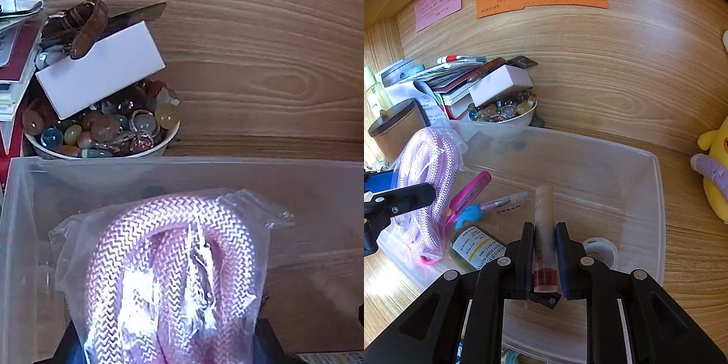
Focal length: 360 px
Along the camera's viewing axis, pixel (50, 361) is 0.083 m out.
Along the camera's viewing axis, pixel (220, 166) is 0.187 m out.
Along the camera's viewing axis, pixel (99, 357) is 0.095 m out.
